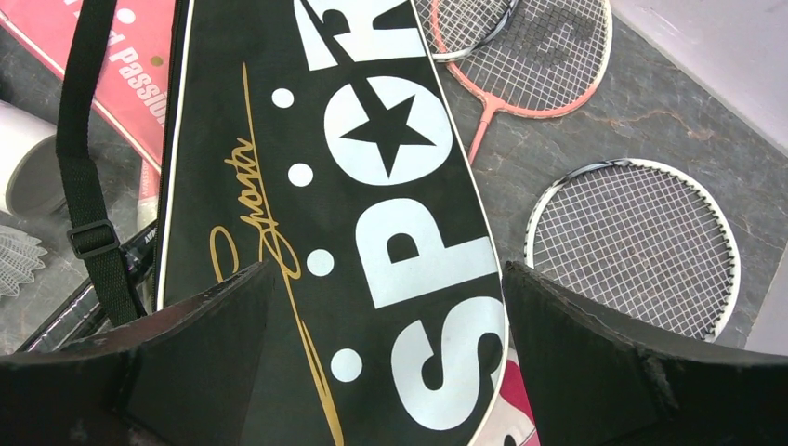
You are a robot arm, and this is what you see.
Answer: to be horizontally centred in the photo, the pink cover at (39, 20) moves right.
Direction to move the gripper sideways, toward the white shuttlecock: left.
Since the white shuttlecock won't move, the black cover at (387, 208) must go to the left in the image to meet it.
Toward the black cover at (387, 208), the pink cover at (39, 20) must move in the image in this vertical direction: down.
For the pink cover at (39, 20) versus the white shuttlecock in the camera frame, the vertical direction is up.
